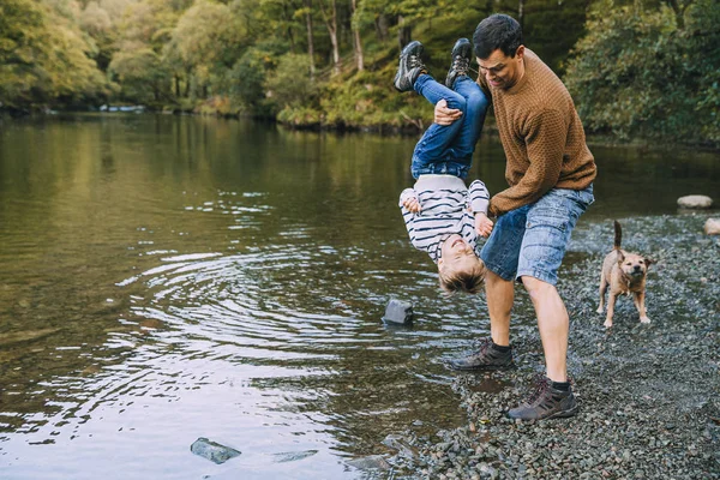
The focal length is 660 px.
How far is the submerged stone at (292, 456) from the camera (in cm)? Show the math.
Edge pixels: (273, 458), (316, 453)
Physical span: about 32.8 cm
Span in pixels = sqrt((316 - 273)^2 + (458 - 453)^2) = 43 px
Depth = focal length * physical span / span in pixels = 660 * 32.8 / 43 = 503.4 cm
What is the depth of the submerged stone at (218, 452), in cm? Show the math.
Edge pixels: (194, 440), (237, 456)
Physical span: about 34.4 cm
Span in pixels = sqrt((237 - 194)^2 + (456 - 440)^2) = 46 px
Depth = focal length * physical span / span in pixels = 660 * 34.4 / 46 = 493.6 cm
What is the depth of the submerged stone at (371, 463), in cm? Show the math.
Edge pixels: (347, 462), (387, 462)
Physical span: about 29.1 cm
Span in pixels = 387 - 347 = 40 px
Depth = focal length * physical span / span in pixels = 660 * 29.1 / 40 = 480.1 cm
